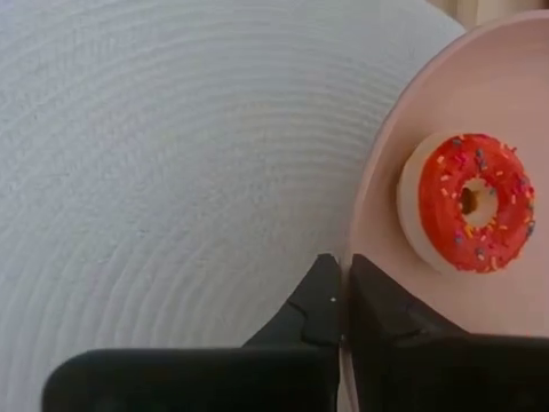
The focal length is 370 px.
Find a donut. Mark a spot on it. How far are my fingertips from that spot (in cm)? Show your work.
Where the fingertips would meet: at (340, 273), depth ~ 10.9 cm
Donut: at (464, 189), depth ~ 12.1 cm
Forward = object depth - fingertip depth = 12.1 - 10.9 = 1.2 cm
Right of the fingertips ~ 4.2 cm
Down from the fingertips ~ -2.5 cm
Total distance = sqrt(forward**2 + right**2 + down**2) = sqrt(1.2**2 + 4.2**2 + (-2.5)**2) = 5.0 cm
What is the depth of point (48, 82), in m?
0.13
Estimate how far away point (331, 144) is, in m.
0.16
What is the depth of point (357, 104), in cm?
16.7
